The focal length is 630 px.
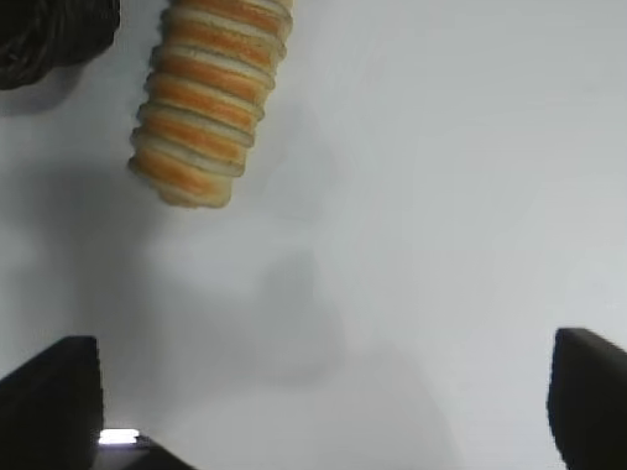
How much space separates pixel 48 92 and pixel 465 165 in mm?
231

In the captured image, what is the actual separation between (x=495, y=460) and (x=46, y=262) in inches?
9.51

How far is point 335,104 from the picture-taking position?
323 millimetres

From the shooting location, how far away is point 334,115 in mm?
322

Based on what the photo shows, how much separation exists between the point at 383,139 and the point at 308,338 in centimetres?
10.5

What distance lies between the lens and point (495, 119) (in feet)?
1.007

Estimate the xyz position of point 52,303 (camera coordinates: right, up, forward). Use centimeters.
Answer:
(-13.5, -3.5, 33.2)

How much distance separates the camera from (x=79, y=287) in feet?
1.085

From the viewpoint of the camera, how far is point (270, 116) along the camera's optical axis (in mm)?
328

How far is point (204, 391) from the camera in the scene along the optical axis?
30.8cm

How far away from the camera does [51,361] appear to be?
108mm

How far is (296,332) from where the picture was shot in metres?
0.306

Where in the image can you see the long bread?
(212, 69)

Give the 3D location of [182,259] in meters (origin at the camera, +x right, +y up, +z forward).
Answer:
(-0.067, -0.012, 0.323)

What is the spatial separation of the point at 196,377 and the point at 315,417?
6.1cm
